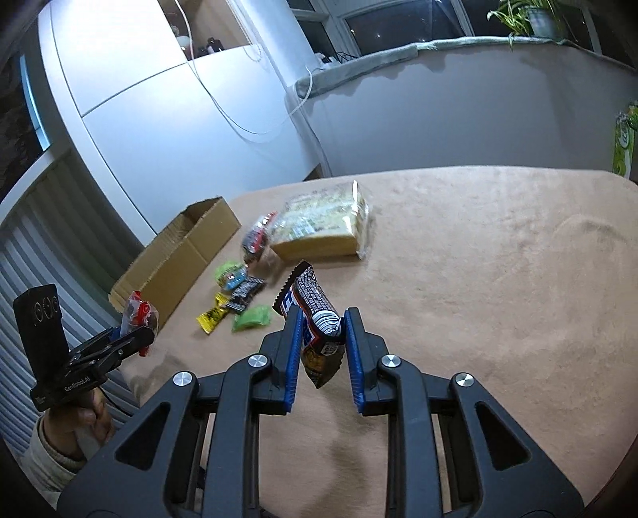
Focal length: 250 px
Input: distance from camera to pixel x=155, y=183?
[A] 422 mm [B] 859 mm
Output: [A]
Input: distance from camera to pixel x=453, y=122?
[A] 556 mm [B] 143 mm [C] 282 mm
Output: [A]
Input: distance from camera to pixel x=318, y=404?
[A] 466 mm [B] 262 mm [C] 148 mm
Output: [C]
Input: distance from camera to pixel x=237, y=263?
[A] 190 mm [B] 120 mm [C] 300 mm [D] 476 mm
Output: [C]
